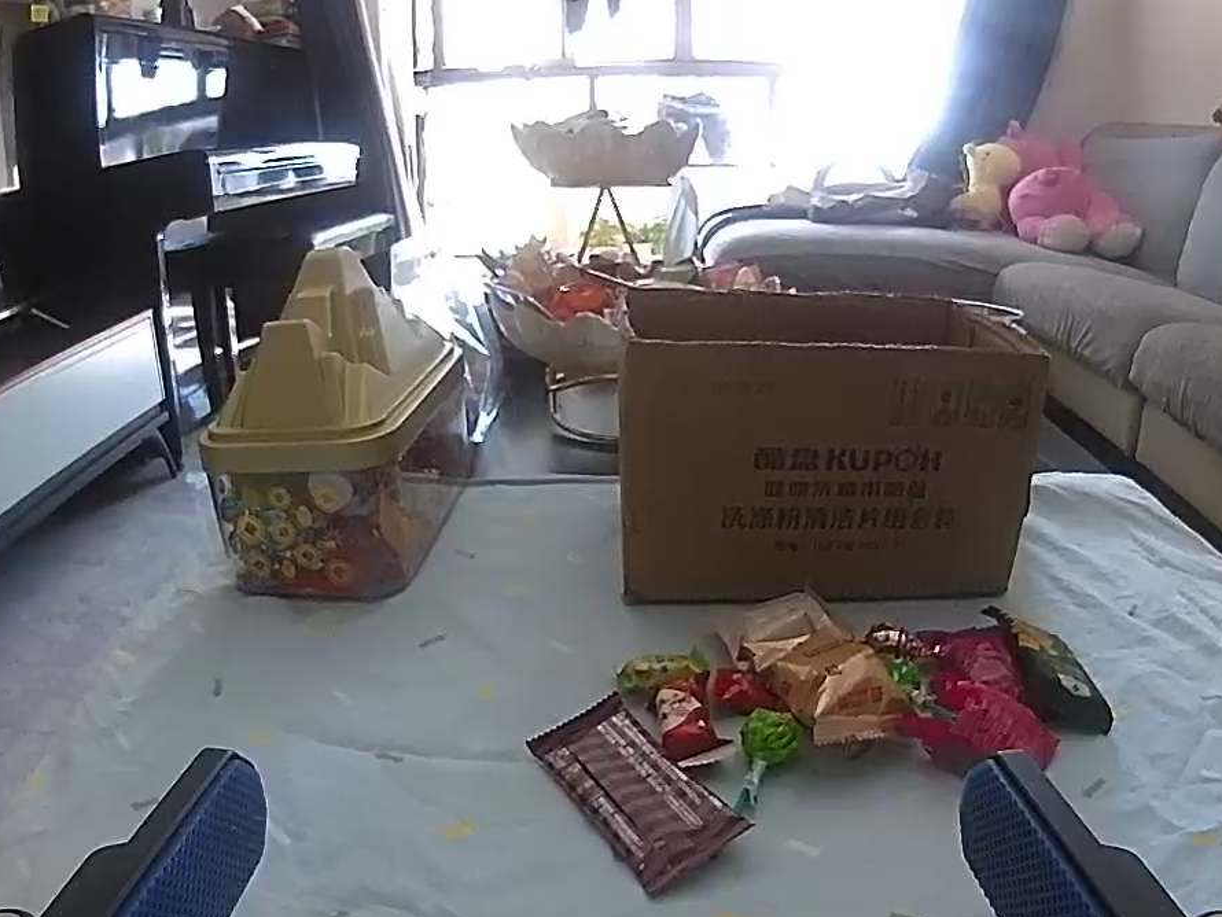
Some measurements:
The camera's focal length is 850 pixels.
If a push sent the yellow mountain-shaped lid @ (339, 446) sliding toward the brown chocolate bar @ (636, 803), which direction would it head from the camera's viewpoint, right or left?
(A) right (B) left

(A)

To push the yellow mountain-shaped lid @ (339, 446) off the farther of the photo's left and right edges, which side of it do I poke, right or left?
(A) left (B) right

(A)

